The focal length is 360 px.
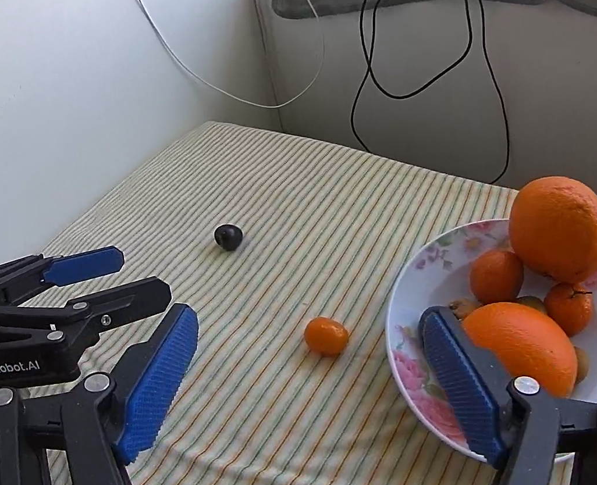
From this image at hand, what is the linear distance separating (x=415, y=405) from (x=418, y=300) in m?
0.074

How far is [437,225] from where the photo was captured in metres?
0.289

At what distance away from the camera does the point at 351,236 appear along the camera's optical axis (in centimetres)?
30.0

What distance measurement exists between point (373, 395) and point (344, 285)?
0.295 ft

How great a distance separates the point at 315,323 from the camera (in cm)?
22.7

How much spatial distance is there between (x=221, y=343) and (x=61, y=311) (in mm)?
134

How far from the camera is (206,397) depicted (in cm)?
21.7

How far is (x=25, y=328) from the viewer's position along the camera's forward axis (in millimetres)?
111

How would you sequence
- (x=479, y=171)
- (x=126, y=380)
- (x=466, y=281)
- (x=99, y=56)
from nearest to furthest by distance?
(x=126, y=380)
(x=466, y=281)
(x=99, y=56)
(x=479, y=171)

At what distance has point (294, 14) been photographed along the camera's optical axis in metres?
0.485

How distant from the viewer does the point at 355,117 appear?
57.0 centimetres

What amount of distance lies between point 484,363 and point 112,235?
378mm

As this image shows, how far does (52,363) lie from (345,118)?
570 millimetres

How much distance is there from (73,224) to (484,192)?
1.551ft

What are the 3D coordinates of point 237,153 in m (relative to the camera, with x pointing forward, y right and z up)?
(0.428, -0.076, 0.109)

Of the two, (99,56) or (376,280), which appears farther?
(99,56)

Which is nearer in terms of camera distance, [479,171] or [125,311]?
[125,311]

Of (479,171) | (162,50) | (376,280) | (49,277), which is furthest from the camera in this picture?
(479,171)

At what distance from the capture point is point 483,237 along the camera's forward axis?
238 millimetres

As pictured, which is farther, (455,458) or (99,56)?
(99,56)

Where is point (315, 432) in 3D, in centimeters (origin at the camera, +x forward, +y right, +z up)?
(19.1, 0.9, -11.3)

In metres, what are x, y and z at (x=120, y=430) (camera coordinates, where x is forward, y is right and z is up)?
(0.061, -0.037, -0.040)

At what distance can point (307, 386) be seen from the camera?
0.703 feet
